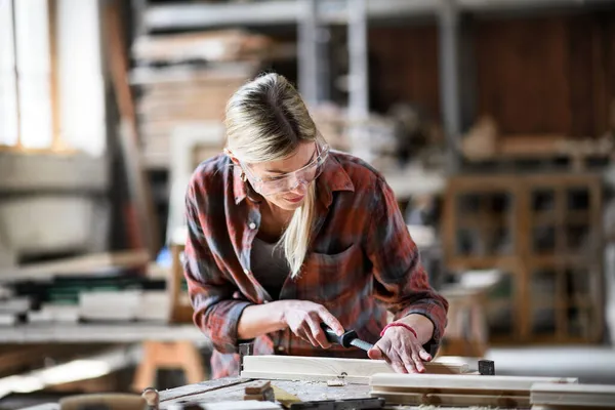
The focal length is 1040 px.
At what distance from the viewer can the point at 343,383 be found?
8.62 feet

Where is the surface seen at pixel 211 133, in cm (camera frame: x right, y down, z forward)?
(-69, -52, 755)

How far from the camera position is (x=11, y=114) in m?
8.50

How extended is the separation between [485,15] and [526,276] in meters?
4.10

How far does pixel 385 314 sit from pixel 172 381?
407 centimetres

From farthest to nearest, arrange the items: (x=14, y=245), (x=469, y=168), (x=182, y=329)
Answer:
1. (x=469, y=168)
2. (x=14, y=245)
3. (x=182, y=329)

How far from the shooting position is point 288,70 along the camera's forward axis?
42.5 ft

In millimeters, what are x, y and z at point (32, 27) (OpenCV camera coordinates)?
(-2438, -1575, 9242)

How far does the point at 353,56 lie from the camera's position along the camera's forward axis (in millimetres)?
10625

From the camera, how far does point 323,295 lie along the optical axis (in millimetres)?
3025

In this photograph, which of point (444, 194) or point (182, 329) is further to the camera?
point (444, 194)

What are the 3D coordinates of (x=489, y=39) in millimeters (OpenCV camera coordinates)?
(2347, -2136, 13461)

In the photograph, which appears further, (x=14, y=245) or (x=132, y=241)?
(x=132, y=241)

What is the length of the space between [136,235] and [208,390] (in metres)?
8.10

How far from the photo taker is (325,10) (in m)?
10.8

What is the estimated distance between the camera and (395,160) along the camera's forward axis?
35.2ft

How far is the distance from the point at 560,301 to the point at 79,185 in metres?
4.75

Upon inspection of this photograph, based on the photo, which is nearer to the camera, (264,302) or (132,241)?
(264,302)

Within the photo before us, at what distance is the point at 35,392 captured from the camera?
4.23 meters

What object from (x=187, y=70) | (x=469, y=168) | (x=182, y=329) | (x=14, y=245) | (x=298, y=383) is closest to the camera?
(x=298, y=383)

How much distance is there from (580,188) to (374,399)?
29.5 ft

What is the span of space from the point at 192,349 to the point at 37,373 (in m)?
2.98

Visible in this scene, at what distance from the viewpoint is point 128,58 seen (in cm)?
1080
